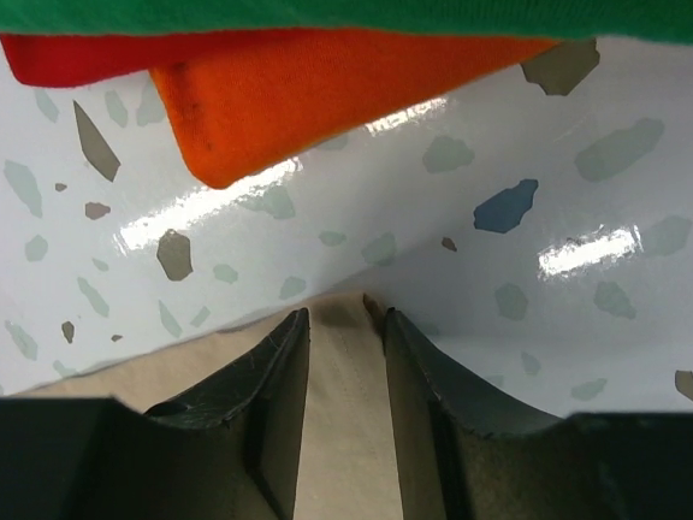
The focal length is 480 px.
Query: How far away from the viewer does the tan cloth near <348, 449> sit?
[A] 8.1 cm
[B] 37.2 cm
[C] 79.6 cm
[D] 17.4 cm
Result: [D] 17.4 cm
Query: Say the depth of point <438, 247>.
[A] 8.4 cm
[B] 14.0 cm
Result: [B] 14.0 cm
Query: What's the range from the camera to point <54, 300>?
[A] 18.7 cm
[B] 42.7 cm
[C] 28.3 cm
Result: [A] 18.7 cm
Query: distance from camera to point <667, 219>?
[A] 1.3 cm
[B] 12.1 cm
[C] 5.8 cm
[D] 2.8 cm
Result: [B] 12.1 cm
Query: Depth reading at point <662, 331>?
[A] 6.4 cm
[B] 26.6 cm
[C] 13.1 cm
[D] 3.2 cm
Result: [C] 13.1 cm
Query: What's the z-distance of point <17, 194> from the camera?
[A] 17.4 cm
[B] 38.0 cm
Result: [A] 17.4 cm
